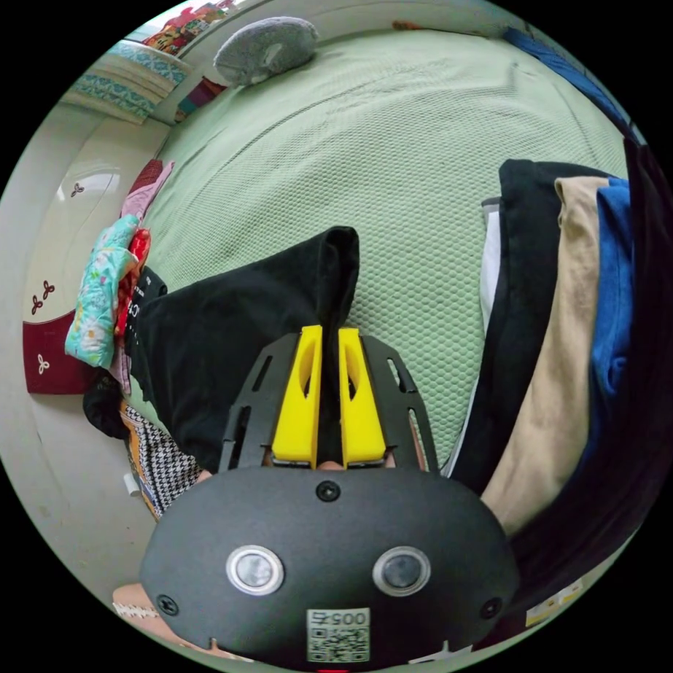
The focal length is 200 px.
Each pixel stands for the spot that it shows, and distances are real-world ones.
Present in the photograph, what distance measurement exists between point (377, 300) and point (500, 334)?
0.377 ft

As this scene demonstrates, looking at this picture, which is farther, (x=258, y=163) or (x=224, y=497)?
(x=258, y=163)

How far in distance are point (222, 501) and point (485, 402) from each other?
16.4 centimetres

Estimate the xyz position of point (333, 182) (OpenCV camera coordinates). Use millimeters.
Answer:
(-4, -196, 216)

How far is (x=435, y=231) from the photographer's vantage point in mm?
169

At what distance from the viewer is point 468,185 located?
0.151 metres

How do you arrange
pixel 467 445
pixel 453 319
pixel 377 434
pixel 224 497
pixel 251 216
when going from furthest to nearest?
pixel 251 216, pixel 453 319, pixel 467 445, pixel 377 434, pixel 224 497

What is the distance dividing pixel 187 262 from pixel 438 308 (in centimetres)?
44.4

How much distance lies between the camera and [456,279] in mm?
161

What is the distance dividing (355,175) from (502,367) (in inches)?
10.05

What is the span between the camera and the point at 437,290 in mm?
170

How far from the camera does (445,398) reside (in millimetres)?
166

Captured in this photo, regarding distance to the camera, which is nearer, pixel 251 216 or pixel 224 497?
pixel 224 497

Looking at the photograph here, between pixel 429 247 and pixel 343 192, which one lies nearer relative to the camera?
pixel 429 247

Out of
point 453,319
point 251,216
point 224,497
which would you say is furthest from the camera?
point 251,216

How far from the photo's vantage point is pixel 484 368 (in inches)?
4.94

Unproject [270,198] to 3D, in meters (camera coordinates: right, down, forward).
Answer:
(-0.098, -0.204, 0.253)

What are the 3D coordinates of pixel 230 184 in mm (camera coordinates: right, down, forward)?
(-205, -295, 297)

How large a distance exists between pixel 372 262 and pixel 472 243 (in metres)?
0.102

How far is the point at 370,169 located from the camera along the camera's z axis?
7.73 inches

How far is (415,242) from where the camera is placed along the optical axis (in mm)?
178

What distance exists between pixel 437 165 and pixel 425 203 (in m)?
0.060

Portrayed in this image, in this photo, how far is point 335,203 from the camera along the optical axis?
0.216m
